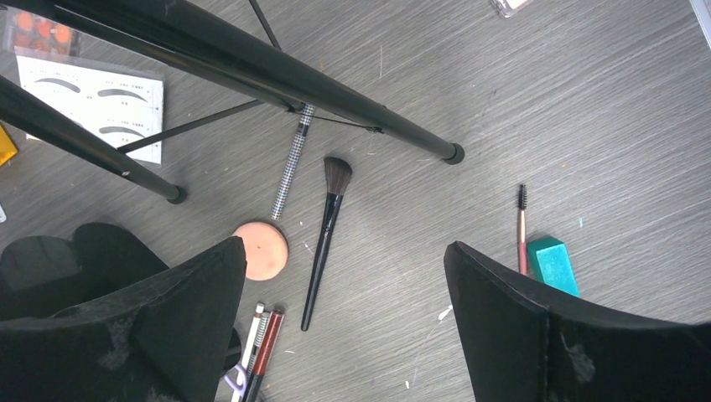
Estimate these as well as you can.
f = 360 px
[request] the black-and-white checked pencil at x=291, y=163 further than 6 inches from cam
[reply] yep
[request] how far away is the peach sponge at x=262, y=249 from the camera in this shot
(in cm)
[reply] around 35.0 centimetres
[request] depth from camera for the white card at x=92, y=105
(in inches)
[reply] around 14.1 inches
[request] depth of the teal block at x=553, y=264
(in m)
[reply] around 0.306 metres
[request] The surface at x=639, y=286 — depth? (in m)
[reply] around 0.323 metres
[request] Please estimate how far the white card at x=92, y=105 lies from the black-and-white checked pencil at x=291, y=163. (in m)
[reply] around 0.212 metres
